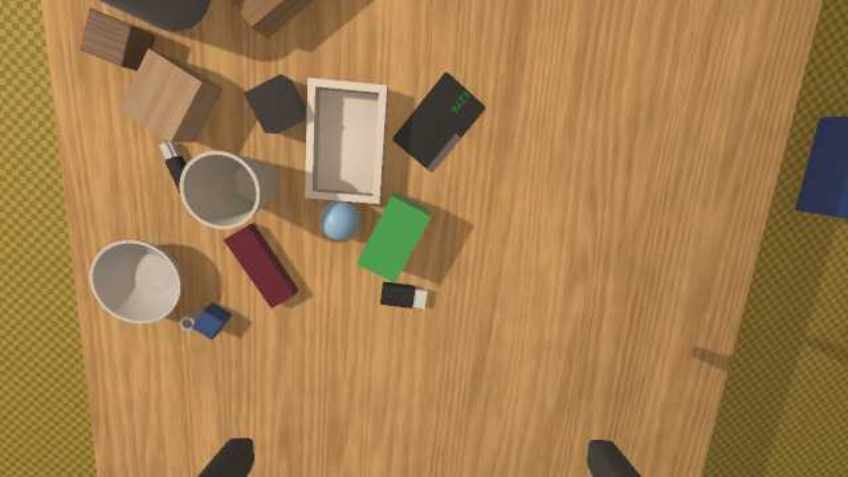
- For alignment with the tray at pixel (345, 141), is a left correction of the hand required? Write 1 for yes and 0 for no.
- 1
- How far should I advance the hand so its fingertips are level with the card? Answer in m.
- Approx. 0.330 m.
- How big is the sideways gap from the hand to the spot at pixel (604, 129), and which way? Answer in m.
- Right 0.189 m.
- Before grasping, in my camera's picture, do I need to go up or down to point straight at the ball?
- Up.
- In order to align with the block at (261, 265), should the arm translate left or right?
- Left.
